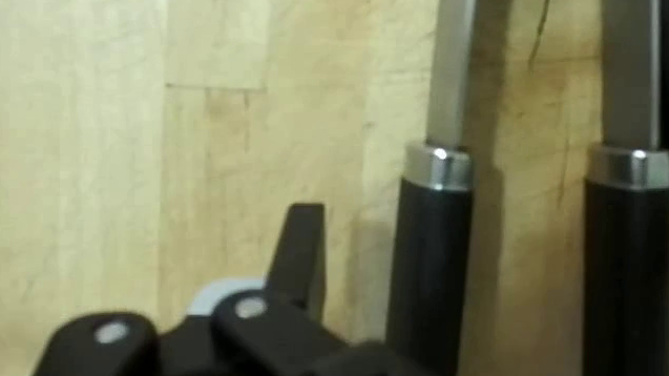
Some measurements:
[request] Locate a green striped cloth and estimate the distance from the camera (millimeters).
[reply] not found
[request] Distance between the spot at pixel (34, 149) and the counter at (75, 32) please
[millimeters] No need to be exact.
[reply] 28
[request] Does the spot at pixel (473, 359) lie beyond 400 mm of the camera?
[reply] no
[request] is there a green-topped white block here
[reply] no
